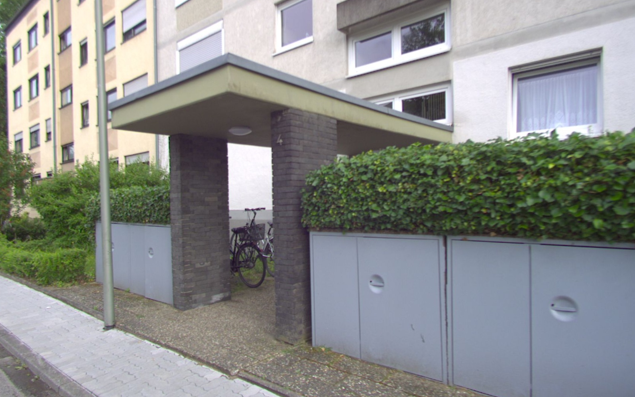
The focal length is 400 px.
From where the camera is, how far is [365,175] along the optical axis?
3.42 meters

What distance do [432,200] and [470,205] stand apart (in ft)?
0.91

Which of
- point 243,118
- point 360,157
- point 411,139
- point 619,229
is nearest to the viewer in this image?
point 619,229

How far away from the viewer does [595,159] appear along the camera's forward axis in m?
2.43

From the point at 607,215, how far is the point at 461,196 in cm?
83

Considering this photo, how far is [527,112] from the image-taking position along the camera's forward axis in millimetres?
6766

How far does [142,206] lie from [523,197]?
4967 millimetres

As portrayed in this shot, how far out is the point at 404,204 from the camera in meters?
3.12

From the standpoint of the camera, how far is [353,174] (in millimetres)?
3449

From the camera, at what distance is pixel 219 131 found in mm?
4964

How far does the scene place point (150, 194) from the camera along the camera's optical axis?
5832 millimetres

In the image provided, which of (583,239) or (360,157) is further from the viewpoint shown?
(360,157)

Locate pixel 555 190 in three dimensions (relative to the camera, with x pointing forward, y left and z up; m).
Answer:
(2.50, -1.43, 0.04)

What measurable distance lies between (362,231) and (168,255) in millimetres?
3114

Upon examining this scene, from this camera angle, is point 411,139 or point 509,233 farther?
point 411,139

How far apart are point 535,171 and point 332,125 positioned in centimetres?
219

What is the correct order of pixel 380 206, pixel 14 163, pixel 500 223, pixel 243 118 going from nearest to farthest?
1. pixel 500 223
2. pixel 380 206
3. pixel 243 118
4. pixel 14 163

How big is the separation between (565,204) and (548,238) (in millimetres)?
231

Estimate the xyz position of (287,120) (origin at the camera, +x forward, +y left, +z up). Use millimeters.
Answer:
(3841, 295, 726)

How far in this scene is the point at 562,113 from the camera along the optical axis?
6.47 meters

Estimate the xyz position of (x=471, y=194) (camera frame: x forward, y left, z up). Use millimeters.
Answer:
(2833, -1063, 27)

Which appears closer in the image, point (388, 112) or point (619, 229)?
point (619, 229)

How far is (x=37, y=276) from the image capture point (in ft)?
23.8
